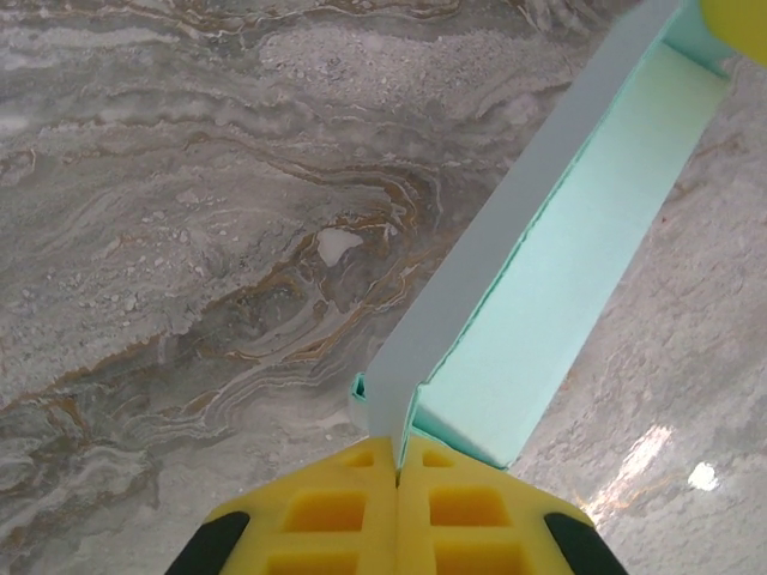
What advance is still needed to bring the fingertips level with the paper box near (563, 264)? Approx. 5 cm
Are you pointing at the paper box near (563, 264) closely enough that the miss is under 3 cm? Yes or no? No
